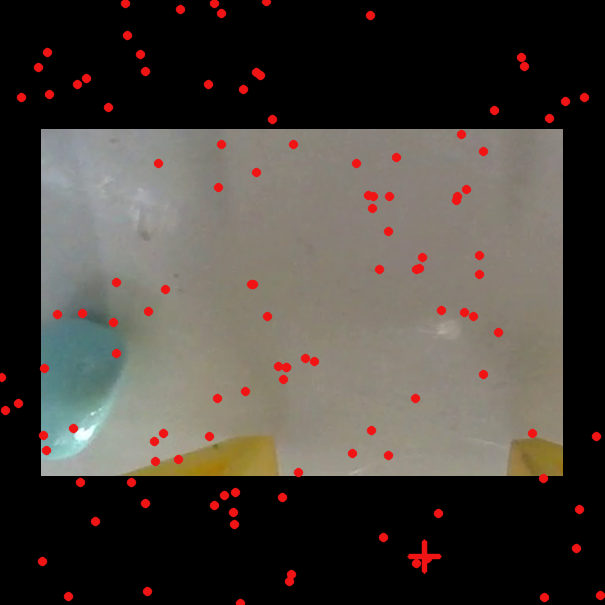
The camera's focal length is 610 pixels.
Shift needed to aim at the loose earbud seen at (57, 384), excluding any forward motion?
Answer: 4.6 cm left and 1.8 cm up
